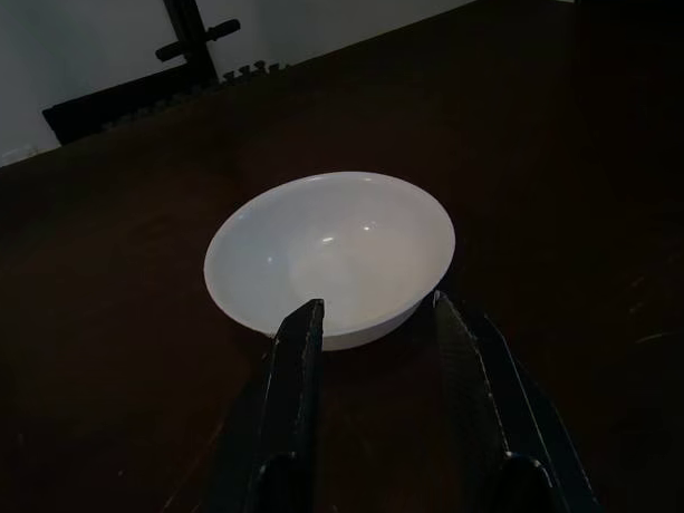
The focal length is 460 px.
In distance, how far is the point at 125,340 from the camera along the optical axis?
0.887 feet

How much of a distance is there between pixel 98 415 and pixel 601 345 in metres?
0.255

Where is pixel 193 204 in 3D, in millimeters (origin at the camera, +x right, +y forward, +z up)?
(-124, 381, 44)

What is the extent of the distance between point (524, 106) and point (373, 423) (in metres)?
0.344

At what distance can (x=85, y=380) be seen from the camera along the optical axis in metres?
0.251

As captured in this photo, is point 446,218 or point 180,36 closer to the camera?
point 446,218

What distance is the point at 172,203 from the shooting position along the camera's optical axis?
0.387m

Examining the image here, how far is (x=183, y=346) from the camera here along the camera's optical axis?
0.260 meters

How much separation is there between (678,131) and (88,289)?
45.6 centimetres

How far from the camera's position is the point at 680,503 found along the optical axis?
0.167 meters

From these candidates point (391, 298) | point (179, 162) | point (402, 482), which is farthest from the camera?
point (179, 162)

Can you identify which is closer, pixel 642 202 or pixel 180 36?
pixel 642 202

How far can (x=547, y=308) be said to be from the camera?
241 mm

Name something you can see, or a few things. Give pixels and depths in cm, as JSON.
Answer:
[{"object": "bowl", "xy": [330, 253], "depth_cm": 29.8}]

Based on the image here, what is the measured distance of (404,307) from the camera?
0.220m

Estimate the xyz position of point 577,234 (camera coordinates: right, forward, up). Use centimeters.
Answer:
(14.5, 27.8, 1.3)

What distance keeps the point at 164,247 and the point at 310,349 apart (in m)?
0.284

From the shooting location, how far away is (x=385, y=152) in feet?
1.302
